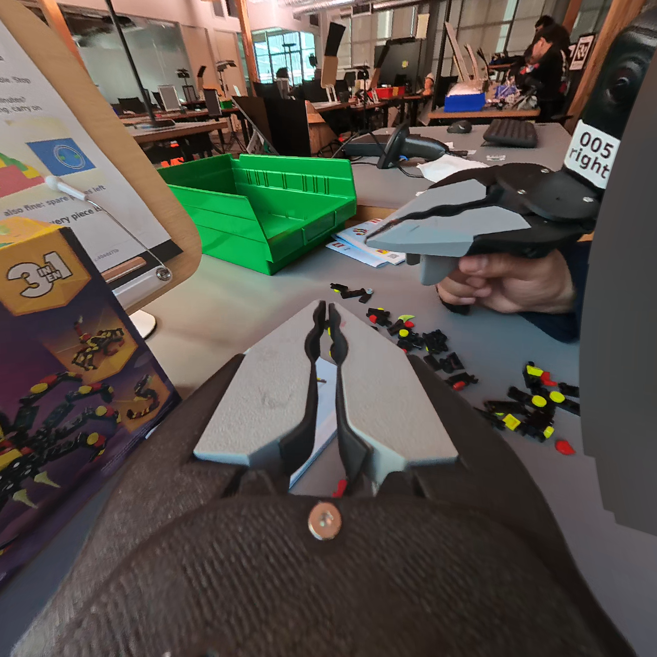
Between the empty green bin @ (270, 213) and point (259, 386), how far is it, in inches?

About 21.4 in, straight-line.

When you look at this picture and think about how far things are from the camera, which would you say is nearer, the empty green bin @ (270, 213) or point (259, 386)?

Point (259, 386) sits closer.

Which is farther out, the grey table @ (231, 312) or point (393, 256)?

Farther: point (393, 256)

How far off is point (74, 337) from point (511, 99), in inches?

Around 126.6 in, point to point.

Can you tell how far point (74, 337) is from the camera, in inches?

Depth: 5.5 in.

Measure the grey table @ (231, 312) to point (591, 72), straight line. Measure in inches.

Straight line: 147.0 in.

Between point (119, 75) and point (163, 391), what's the distance, in inches?

About 291.8 in apart.

